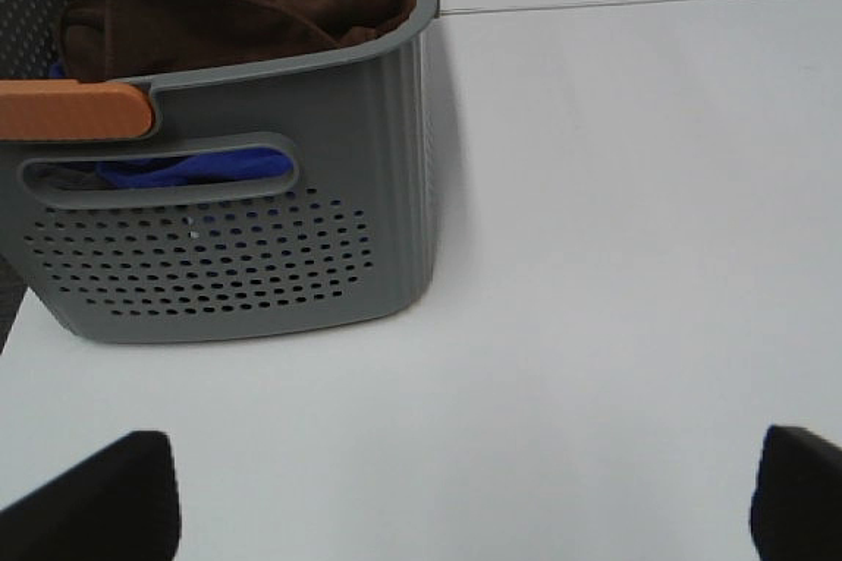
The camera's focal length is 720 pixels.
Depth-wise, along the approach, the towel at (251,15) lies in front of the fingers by 15.8 in.
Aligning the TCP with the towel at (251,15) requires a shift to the left.
